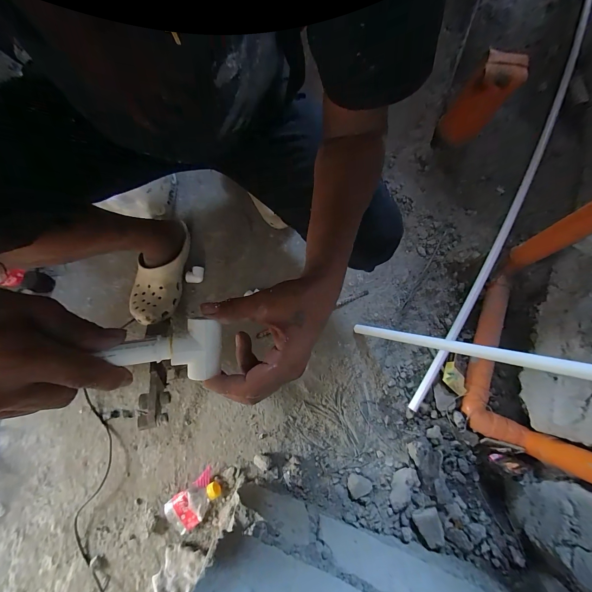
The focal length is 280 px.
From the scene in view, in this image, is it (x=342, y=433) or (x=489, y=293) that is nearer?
(x=342, y=433)

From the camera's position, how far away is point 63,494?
2.072 ft

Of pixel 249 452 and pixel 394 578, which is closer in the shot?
pixel 394 578

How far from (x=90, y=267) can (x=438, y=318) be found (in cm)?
96.7

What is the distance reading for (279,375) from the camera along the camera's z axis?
253 millimetres

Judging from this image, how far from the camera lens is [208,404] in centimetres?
66.1

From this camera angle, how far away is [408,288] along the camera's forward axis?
736 mm

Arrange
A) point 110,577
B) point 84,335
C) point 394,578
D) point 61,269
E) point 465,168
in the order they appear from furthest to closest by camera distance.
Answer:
point 465,168 → point 61,269 → point 110,577 → point 394,578 → point 84,335

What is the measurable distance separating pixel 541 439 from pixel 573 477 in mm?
79

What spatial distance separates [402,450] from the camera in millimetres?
647

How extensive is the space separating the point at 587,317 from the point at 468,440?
39.2cm

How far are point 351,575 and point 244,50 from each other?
706mm

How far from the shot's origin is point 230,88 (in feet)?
0.90

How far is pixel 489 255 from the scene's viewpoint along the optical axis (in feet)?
2.44

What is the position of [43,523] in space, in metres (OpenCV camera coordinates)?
(-0.575, 0.518, 0.622)

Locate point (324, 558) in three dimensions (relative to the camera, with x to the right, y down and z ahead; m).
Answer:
(0.048, 0.438, 0.456)

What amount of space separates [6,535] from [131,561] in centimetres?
30.0

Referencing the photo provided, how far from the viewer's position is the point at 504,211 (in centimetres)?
79.5

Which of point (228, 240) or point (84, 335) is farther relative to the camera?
point (228, 240)

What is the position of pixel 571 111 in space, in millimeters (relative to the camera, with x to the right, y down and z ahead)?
(866, -578, 876)

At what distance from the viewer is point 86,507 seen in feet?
2.03

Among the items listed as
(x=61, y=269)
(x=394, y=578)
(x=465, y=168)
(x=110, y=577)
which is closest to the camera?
(x=394, y=578)

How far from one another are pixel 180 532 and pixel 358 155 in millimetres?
797
